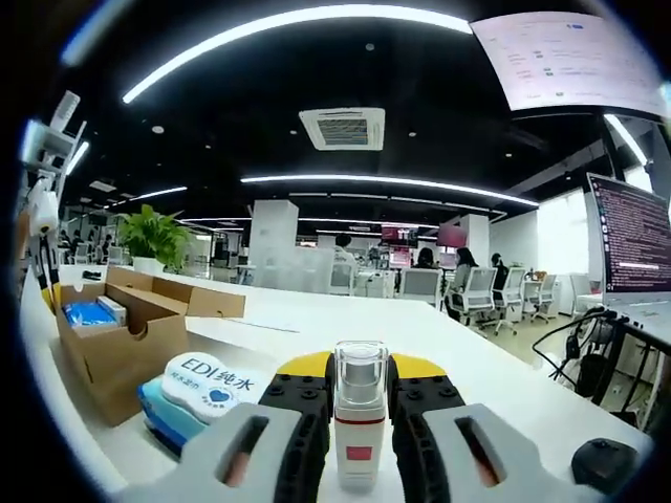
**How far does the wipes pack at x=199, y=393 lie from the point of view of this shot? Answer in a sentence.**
From the lens, the wipes pack at x=199, y=393 is about 10.6 cm away.

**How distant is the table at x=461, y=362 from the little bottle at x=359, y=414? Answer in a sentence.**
The little bottle at x=359, y=414 and the table at x=461, y=362 are 32.6 cm apart.

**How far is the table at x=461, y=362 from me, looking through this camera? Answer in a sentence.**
In this image, the depth of the table at x=461, y=362 is roughly 32.8 cm.

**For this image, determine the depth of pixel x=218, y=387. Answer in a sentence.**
By my estimate, pixel x=218, y=387 is 12.0 cm from the camera.

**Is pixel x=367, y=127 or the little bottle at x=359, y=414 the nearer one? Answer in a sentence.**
Of pixel x=367, y=127 and the little bottle at x=359, y=414, the lower depth value goes to the little bottle at x=359, y=414.

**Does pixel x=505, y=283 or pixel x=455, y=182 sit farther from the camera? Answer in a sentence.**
Of pixel x=505, y=283 and pixel x=455, y=182, the one sitting further away is pixel x=455, y=182.

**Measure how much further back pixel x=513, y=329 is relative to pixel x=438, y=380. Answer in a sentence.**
With pixel x=438, y=380 set to zero depth, pixel x=513, y=329 sits at 254.9 cm.

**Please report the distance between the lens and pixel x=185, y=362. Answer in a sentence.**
The distance between the lens and pixel x=185, y=362 is 13.8 cm.

